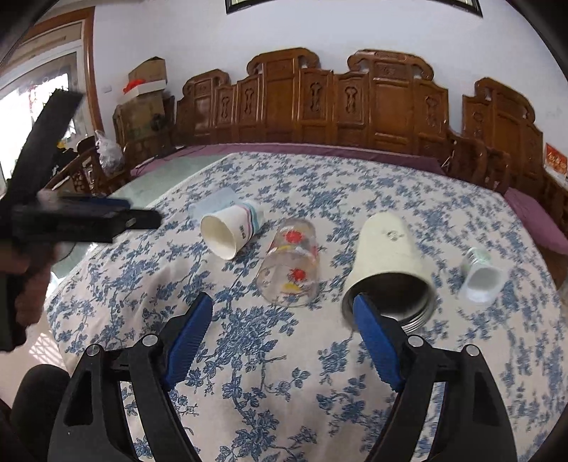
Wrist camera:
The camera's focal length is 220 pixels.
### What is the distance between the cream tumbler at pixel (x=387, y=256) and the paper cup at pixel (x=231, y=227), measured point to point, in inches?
7.6

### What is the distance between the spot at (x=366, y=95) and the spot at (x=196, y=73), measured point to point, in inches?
55.9

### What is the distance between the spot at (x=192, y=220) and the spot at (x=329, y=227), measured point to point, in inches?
10.5

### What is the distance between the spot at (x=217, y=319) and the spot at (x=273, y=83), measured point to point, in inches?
58.6

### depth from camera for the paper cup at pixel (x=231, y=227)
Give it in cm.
28.0

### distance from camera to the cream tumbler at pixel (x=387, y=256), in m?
0.173

